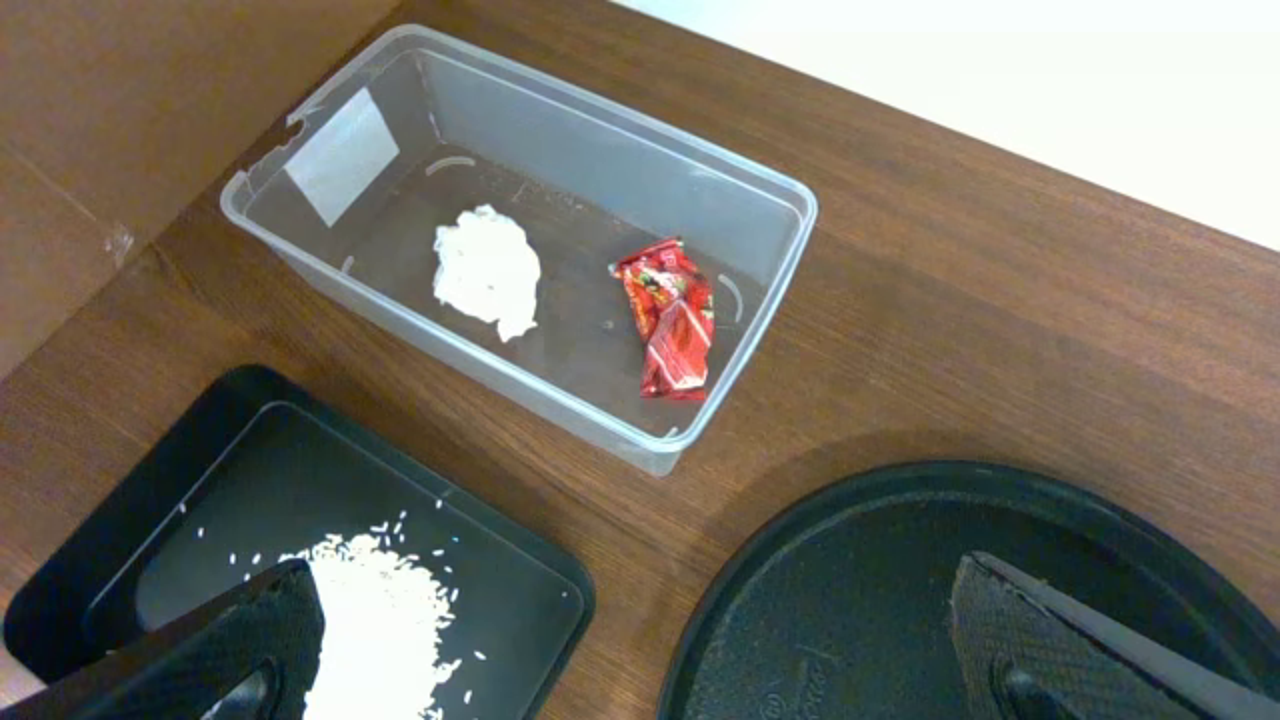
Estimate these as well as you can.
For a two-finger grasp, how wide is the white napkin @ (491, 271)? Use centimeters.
About 7.2 cm across.
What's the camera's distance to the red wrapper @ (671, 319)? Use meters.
0.417 m, roughly.
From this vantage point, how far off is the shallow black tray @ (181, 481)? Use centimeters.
Maybe 38.9 cm.
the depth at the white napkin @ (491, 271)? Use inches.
Roughly 17.0 in.
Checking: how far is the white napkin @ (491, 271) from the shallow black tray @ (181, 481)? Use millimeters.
I get 226 mm.
